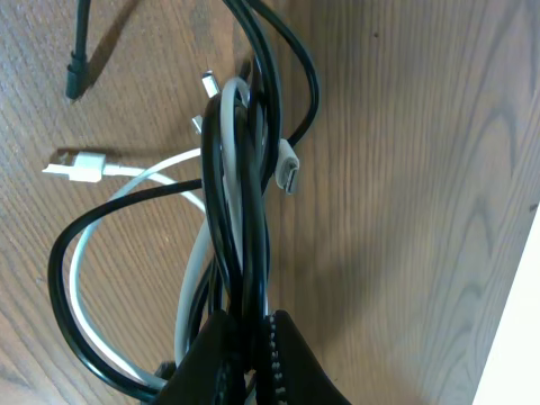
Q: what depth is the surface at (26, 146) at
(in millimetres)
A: 178
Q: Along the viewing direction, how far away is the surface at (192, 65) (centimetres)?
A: 19.5
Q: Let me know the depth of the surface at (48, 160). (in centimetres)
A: 18.6
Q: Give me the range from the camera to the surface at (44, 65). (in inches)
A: 6.5
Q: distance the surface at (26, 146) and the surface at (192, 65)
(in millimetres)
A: 95
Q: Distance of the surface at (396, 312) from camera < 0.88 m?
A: yep
